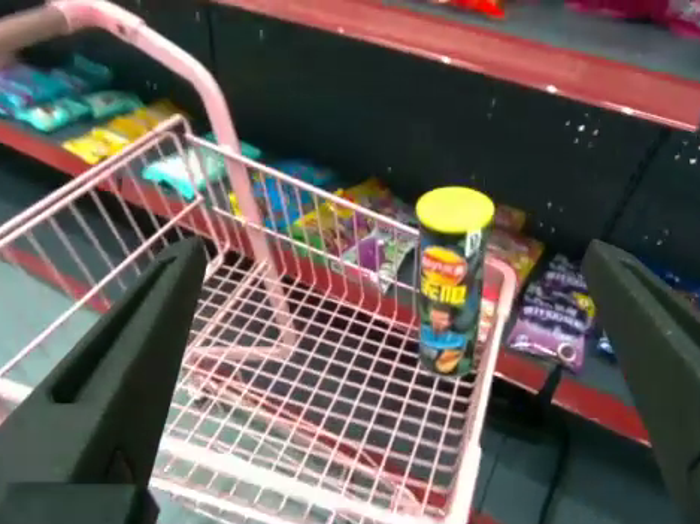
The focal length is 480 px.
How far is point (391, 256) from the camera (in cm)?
80.0
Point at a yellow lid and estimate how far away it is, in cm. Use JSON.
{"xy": [455, 209], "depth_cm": 43.7}
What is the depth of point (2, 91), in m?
1.11
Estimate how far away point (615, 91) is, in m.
0.45
